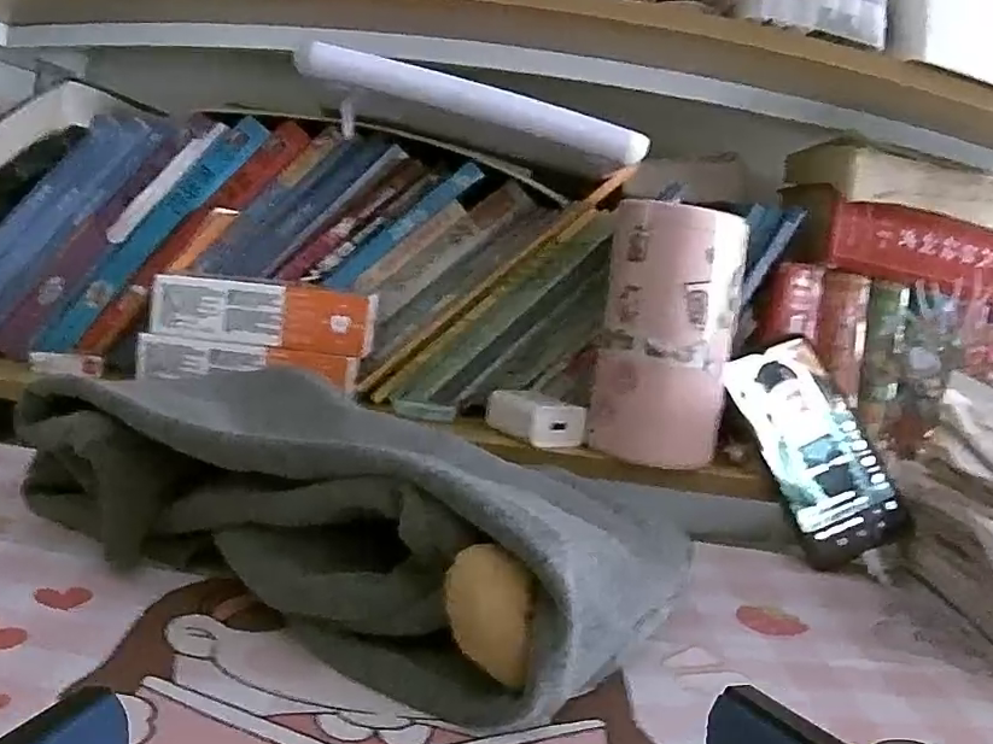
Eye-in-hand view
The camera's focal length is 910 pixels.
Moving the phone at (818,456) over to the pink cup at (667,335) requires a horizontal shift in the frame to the left.
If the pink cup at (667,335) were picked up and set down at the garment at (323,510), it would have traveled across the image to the left.
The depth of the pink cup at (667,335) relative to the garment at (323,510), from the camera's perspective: farther.
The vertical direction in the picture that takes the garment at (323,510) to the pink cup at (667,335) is up.
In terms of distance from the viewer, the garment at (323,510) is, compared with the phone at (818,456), closer.
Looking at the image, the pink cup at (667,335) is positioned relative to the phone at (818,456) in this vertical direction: up.
